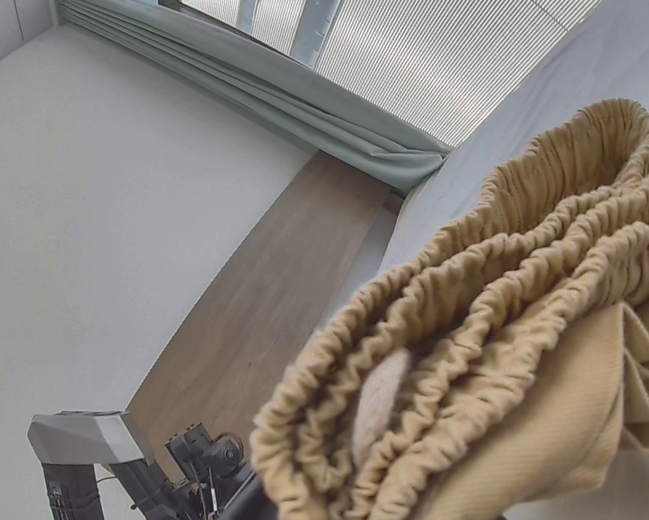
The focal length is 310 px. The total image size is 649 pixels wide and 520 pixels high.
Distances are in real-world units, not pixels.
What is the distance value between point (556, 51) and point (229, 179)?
4.139 feet

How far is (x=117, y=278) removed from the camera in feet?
3.19

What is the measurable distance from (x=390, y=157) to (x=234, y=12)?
99.9 cm

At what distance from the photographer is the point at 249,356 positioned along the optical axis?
0.97 m

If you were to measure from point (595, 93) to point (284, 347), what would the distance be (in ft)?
3.44

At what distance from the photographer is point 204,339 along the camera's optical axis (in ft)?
3.14

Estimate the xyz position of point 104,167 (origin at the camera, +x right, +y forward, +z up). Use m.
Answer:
(-0.913, 1.123, 0.372)

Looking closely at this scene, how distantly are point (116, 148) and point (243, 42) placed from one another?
70.1 cm

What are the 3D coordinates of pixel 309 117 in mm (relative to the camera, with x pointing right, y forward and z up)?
(-73, 1249, 599)

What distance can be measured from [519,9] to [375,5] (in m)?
0.51

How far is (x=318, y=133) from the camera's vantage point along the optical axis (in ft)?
4.20

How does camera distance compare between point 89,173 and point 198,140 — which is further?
point 198,140

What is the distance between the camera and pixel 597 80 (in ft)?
1.28

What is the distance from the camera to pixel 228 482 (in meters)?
0.29

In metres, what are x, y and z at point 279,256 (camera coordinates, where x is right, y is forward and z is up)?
(-0.166, 1.152, 0.012)

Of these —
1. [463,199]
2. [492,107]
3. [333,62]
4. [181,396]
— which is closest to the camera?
[463,199]

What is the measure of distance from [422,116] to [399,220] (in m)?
0.44

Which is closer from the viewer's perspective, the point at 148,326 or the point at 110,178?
the point at 148,326

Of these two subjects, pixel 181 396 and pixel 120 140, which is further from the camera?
pixel 120 140

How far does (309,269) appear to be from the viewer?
1.16 metres

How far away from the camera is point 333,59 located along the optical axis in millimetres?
1153

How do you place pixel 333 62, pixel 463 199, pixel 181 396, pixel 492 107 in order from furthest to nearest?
1. pixel 333 62
2. pixel 492 107
3. pixel 181 396
4. pixel 463 199

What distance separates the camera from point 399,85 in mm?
1110
